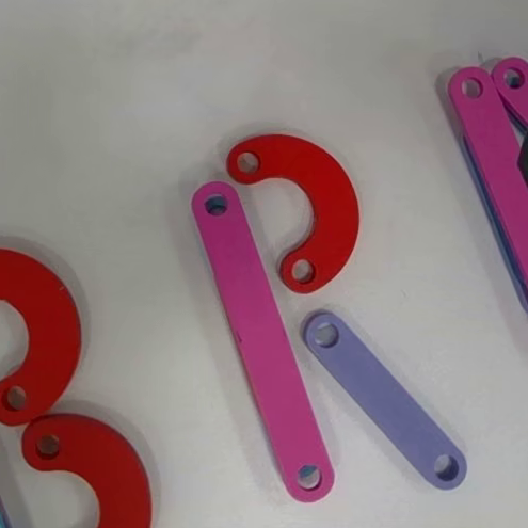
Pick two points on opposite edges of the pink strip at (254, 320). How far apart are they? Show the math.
Physical size ≈ 13.1 cm
Edges: (208, 183), (315, 499)
Size in pixels = √((315 − 208)² + (499 − 183)²) = 334 px
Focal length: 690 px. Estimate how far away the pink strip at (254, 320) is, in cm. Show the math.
Depth = focal length × physical size ÷ size in pixels = 690 × 13.1 ÷ 334 = 27.1 cm
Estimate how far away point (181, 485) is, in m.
0.273
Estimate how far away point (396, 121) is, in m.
0.303
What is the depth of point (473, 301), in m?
0.292
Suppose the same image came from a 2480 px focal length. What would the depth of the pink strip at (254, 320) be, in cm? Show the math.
Depth = focal length × physical size ÷ size in pixels = 2480 × 13.1 ÷ 334 = 97.3 cm
